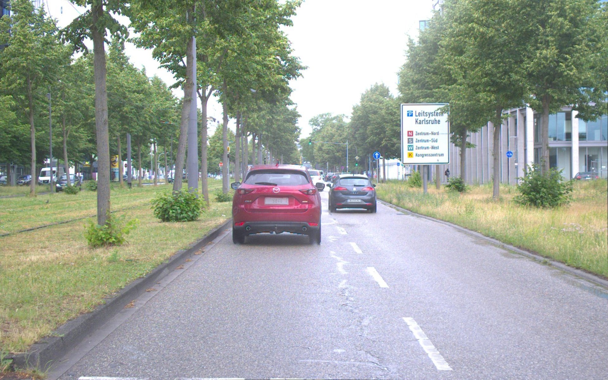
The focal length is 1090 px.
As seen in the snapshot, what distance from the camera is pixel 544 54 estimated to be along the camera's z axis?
37328mm

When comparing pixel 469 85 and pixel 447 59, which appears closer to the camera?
pixel 469 85

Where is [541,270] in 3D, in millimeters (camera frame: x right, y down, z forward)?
(3740, 1304, 16918)

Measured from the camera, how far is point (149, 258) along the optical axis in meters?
16.1

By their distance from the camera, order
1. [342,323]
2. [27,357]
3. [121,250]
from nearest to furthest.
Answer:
[27,357], [342,323], [121,250]

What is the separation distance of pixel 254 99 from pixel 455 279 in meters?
42.3

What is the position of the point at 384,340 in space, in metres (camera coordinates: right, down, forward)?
(0.76, 1.41, 9.98)

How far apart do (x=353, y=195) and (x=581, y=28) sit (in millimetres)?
10048

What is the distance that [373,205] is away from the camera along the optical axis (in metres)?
40.2

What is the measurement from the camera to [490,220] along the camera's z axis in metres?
28.4

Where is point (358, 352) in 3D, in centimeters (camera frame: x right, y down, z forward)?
(47, 139, 913)

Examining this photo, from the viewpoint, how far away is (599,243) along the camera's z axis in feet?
64.9

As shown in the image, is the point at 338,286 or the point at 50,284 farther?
the point at 338,286

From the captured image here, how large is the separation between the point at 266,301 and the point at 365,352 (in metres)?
3.58

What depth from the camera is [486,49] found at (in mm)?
39543

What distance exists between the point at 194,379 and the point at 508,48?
32.7 m

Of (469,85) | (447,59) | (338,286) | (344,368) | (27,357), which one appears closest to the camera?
(27,357)

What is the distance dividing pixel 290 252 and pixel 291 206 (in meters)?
1.45

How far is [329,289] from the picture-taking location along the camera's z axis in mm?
14322

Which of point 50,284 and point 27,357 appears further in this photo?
point 50,284

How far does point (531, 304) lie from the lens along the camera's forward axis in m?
12.7

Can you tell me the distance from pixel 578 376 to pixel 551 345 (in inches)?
60.3

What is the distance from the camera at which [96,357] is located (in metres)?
8.66
